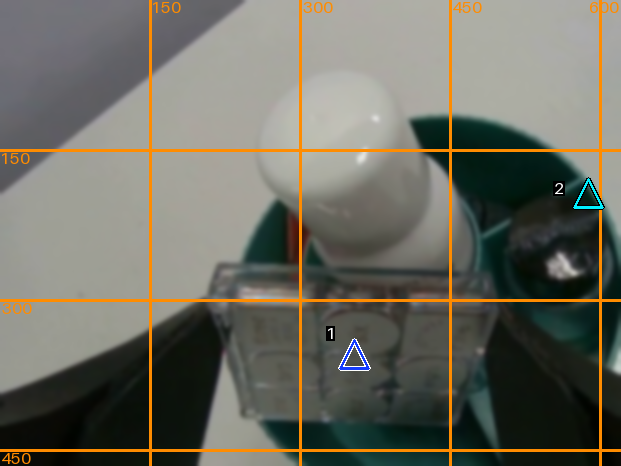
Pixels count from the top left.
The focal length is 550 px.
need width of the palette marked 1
I'd estimate 6.8 centimeters.
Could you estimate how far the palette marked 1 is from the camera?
It's 14.4 centimeters away.
